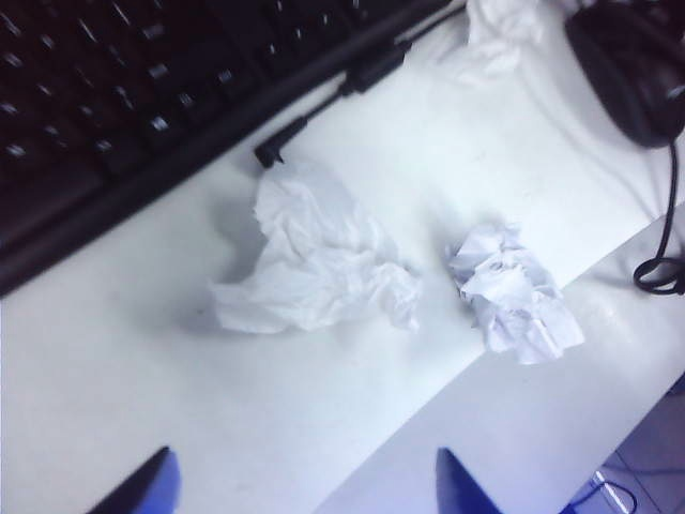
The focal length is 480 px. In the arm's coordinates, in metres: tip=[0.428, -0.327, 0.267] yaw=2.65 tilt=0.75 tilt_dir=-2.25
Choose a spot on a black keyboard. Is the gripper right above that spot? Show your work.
Black keyboard: at (124, 93)
Spot straight below the gripper: (277, 399)
Gap right in the picture ≈ -0.084 m
Gap up in the picture ≈ 0.148 m
Picture right, in the arm's axes = (cos(yaw), sin(yaw)) = (cos(2.65), sin(2.65)) = (-0.882, 0.472)
Picture up, in the arm's axes = (-sin(yaw), cos(yaw)) = (-0.472, -0.882)
Move = gap right × picture right + gap up × picture up = -0.084 × (-0.882, 0.472) + 0.148 × (-0.472, -0.882) = (0.004, -0.170) m
New position = tip + move = (0.428, -0.327) + (0.004, -0.170) = (0.432, -0.497) m
Length of the move = √(0.004² + (-0.170)²) = 0.170 m
Lined up (within 0.02 m)? 0.170 ≥ 0.02, so no
